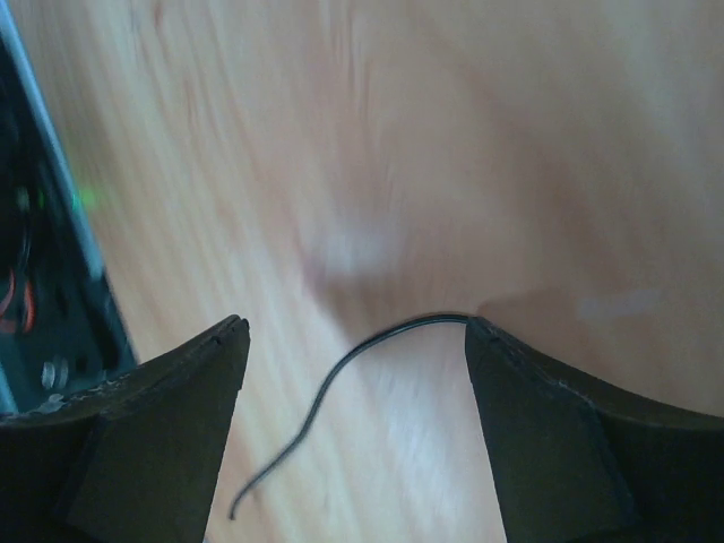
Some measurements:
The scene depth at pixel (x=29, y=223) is 22.3 centimeters.
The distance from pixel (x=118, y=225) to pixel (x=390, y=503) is 17.9 centimeters.
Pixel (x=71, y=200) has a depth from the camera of 22.8 centimeters.
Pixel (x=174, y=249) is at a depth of 20.2 centimeters.
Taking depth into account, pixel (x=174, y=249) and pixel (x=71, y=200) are 7.5 centimeters apart.
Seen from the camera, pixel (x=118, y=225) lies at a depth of 21.5 centimeters.
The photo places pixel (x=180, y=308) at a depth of 20.6 centimeters.
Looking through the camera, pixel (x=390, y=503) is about 17.7 centimeters away.
